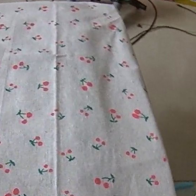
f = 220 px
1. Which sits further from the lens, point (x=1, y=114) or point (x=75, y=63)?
point (x=75, y=63)
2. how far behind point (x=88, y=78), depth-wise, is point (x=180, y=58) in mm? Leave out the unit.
578
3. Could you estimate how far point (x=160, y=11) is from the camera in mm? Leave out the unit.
1045
